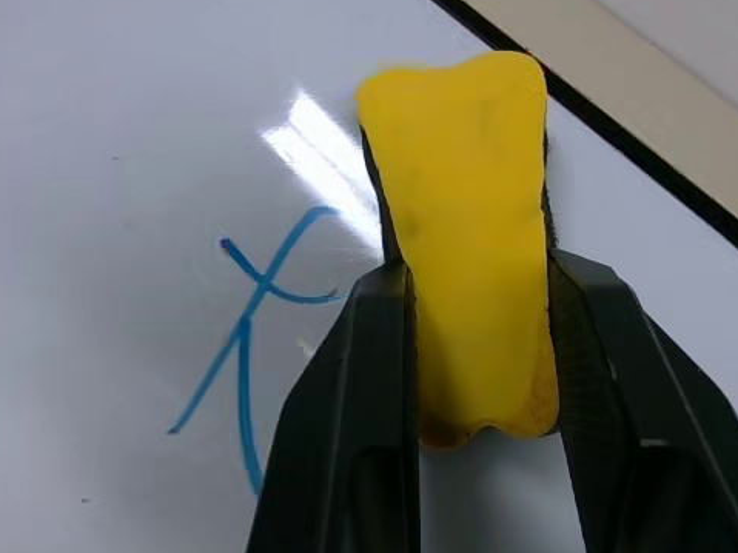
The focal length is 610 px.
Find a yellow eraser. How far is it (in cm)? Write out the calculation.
Pixel: (452, 131)
Opposite edges: (446, 68), (506, 431)
Span in the image = sqrt((506 - 446)^2 + (431 - 68)^2) = 368 px
Physical span: about 6.3 cm
Depth = focal length * physical span / span in the image = 610 * 6.3 / 368 = 10.4 cm
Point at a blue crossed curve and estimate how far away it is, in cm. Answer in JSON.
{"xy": [239, 338], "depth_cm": 13.1}
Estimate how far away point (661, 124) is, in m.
0.147
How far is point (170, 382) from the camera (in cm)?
12.9
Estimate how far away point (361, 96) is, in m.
0.109
